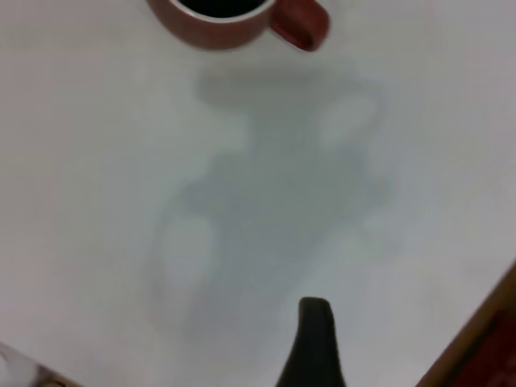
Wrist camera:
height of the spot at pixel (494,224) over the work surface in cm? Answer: ~0.0 cm
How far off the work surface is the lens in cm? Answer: ~37.0 cm
